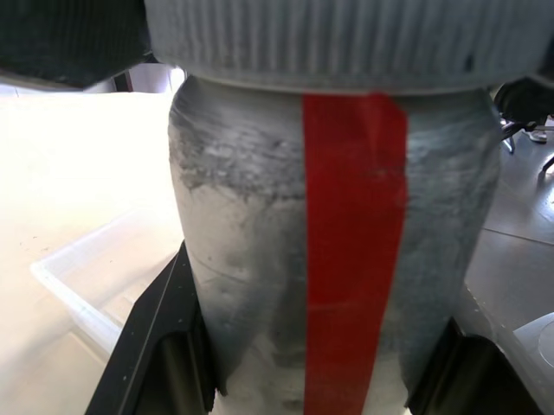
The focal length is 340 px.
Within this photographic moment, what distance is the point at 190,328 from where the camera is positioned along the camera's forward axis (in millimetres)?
58

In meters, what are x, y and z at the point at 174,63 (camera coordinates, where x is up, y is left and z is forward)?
(0.022, 0.016, 0.053)

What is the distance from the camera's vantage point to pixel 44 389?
0.16 meters

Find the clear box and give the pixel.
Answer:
(74, 290)

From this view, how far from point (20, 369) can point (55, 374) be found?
0.77 inches

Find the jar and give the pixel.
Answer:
[260, 260]

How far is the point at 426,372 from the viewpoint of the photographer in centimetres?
6.4

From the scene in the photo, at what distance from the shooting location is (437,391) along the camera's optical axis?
0.06 metres

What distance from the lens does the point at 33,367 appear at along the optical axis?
0.556 ft

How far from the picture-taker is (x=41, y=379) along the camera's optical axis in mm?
164

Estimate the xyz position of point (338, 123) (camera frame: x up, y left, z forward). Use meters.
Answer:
(0.012, -0.009, 0.049)

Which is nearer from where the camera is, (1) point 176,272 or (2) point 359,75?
(2) point 359,75

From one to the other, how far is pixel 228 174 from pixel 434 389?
0.06 meters

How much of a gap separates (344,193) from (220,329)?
32 mm

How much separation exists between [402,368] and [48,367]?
18.2 centimetres

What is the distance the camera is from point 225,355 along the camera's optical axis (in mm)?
62

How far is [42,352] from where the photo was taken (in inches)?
6.93
